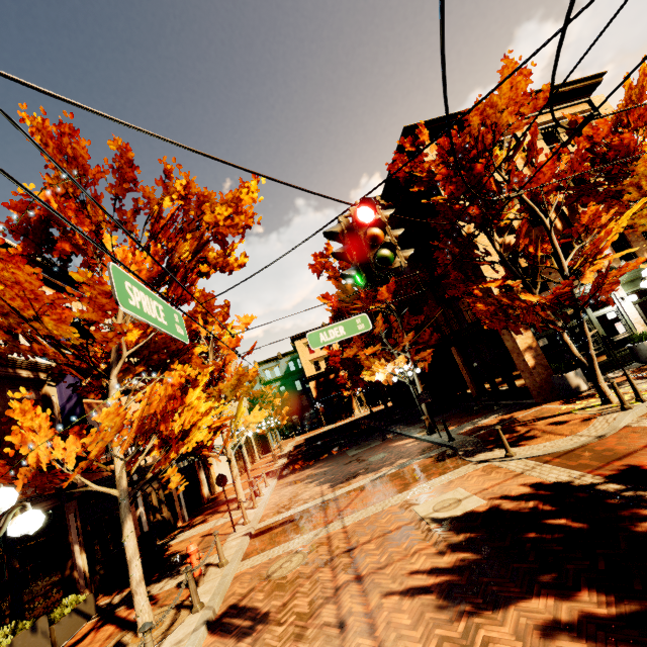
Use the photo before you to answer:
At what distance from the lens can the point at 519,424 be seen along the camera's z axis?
11547mm

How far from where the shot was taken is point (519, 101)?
31.6 feet

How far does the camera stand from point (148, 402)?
6715mm

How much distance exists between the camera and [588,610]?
3.68m

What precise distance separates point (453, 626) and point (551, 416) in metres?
9.25

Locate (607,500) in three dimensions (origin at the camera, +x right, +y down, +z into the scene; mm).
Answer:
(4842, 3029, 5523)

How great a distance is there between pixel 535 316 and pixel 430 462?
6017mm

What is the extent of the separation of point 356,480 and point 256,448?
26581mm

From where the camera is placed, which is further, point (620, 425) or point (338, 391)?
point (338, 391)

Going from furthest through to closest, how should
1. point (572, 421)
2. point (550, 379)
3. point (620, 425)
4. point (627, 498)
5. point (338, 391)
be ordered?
point (338, 391) → point (550, 379) → point (572, 421) → point (620, 425) → point (627, 498)

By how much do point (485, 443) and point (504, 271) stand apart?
7.86 metres

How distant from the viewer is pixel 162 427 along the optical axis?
6809 mm

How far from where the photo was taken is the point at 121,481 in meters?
7.38

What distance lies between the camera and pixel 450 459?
10930 millimetres

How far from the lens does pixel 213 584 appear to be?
306 inches

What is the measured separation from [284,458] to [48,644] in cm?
2113

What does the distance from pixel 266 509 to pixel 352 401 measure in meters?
38.0

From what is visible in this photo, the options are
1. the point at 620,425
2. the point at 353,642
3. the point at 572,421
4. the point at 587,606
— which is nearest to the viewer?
the point at 587,606

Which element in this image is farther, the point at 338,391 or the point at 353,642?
the point at 338,391

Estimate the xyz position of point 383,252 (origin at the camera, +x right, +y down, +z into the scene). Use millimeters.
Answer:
(678, -803, 3646)

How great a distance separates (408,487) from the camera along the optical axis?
31.9ft

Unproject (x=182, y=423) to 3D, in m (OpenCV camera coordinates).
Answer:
(-3.90, 2.75, 8.95)

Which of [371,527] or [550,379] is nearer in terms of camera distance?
[371,527]
